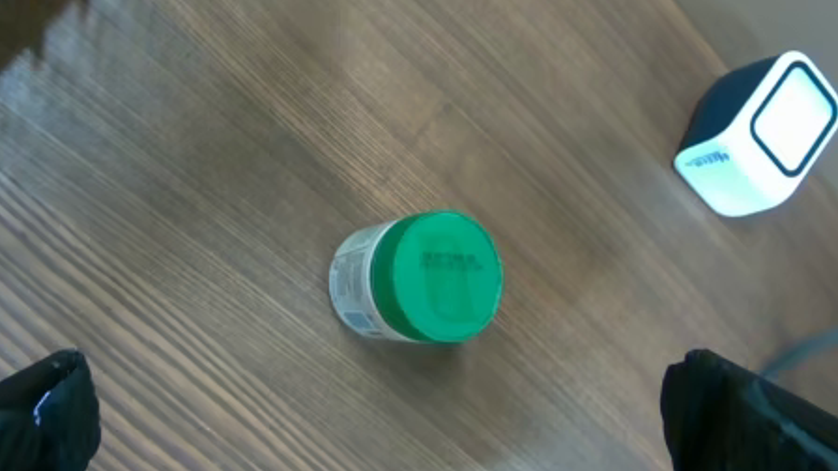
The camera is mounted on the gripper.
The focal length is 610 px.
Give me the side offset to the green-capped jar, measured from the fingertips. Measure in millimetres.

13 mm right

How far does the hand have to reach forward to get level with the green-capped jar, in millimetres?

175 mm

